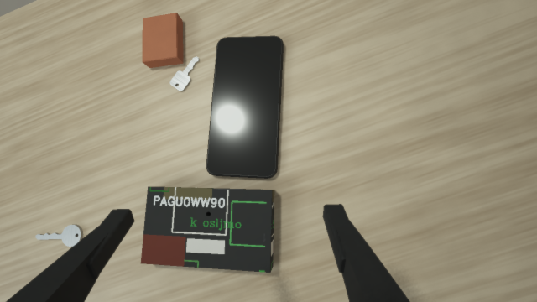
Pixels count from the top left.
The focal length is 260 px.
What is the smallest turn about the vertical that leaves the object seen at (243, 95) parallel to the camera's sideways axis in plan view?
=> 87°
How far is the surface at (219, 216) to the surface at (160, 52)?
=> 19.0 centimetres
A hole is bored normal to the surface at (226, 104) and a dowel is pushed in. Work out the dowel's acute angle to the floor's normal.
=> 0°
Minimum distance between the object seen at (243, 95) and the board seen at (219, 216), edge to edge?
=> 1.1 centimetres
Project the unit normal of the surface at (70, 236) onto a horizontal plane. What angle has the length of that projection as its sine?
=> 0°
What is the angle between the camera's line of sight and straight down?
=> 11°
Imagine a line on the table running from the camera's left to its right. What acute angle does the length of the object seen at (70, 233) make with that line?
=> 12°
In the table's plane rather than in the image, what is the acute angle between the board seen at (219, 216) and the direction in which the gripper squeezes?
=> 3°
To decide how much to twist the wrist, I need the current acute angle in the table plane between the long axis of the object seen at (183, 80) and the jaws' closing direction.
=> 53°
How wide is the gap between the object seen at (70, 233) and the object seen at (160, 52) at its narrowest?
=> 19.2 centimetres
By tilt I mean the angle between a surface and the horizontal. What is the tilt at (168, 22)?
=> 0°
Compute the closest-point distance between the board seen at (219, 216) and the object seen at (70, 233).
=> 8.3 centimetres
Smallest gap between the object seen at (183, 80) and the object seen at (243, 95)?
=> 2.1 centimetres
